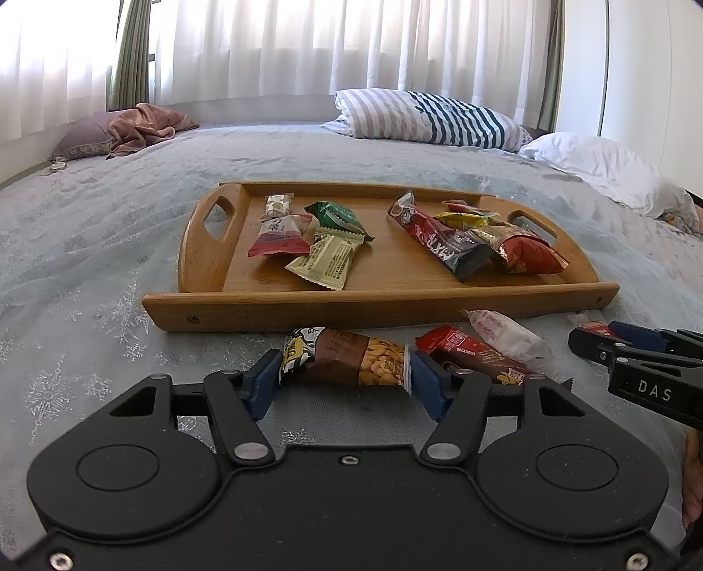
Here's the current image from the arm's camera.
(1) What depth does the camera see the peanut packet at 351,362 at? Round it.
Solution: 0.14 meters
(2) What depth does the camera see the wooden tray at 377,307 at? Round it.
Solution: 0.19 meters
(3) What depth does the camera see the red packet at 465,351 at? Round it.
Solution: 0.16 meters
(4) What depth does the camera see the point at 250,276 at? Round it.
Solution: 0.23 meters
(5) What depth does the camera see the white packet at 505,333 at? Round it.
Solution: 0.17 meters
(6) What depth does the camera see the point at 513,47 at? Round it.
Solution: 1.37 meters
